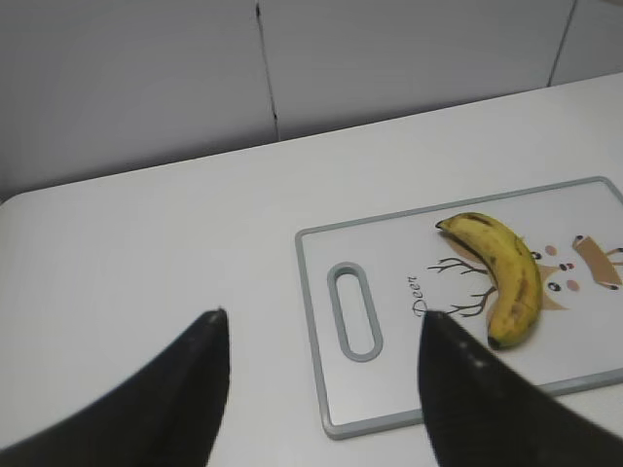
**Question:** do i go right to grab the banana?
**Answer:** yes

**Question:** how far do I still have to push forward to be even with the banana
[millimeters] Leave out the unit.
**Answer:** 310

